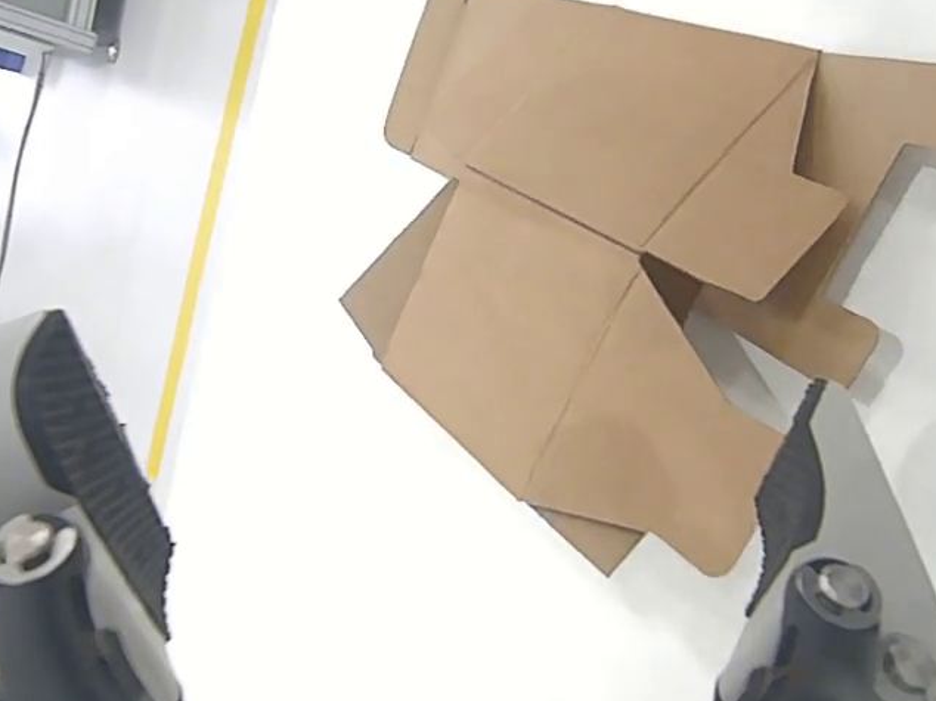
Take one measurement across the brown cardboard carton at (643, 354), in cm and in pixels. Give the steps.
True size ~ 16.0 cm
Edge pixels: (594, 561), (721, 31)
Size in pixels = sqrt((721 - 594)**2 + (561 - 31)**2) = 545 px
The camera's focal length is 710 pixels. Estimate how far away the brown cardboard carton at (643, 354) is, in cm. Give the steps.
Depth = focal length * true size / size in pixels = 710 * 16.0 / 545 = 20.8 cm
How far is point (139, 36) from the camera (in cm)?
251.5
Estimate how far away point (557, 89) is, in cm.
23.4
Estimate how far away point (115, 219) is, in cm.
254.5
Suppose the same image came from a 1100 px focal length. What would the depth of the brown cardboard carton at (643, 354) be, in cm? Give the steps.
Depth = focal length * true size / size in pixels = 1100 * 16.0 / 545 = 32.3 cm
